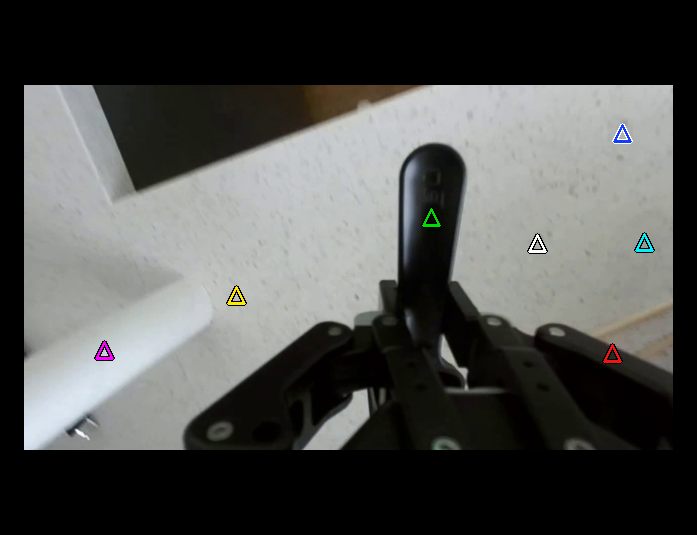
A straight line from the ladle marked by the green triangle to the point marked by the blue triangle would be 185 mm long.
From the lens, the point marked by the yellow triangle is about 332 mm away.
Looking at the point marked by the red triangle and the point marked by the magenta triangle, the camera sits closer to the point marked by the red triangle.
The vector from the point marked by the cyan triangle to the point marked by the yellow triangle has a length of 315 mm.
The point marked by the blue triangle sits 237 mm from the camera.
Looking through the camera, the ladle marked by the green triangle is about 141 mm away.
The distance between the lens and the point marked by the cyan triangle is 253 mm.
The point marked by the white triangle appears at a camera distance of 267 mm.
